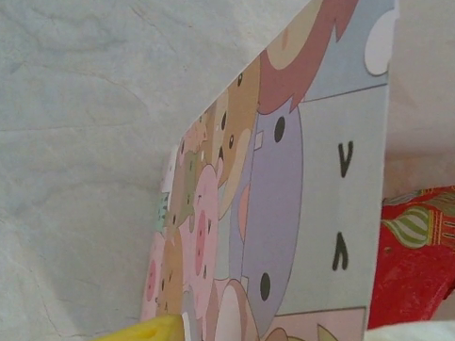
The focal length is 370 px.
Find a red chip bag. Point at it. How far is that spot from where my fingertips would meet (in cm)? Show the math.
Where the fingertips would meet: pixel (238, 334), depth ≈ 9.3 cm
Red chip bag: pixel (433, 240), depth ≈ 15.0 cm
Ahead = object depth - fingertip depth = 15.0 - 9.3 = 5.7 cm
Right of the fingertips ≈ 8.0 cm
Down from the fingertips ≈ -1.6 cm
Straight-line distance = sqrt(ahead^2 + right^2 + down^2) = sqrt(5.7^2 + 8.0^2 + (-1.6)^2) = 10.0 cm
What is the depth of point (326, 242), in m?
0.060
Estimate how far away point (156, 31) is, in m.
0.311
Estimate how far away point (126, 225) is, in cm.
29.8
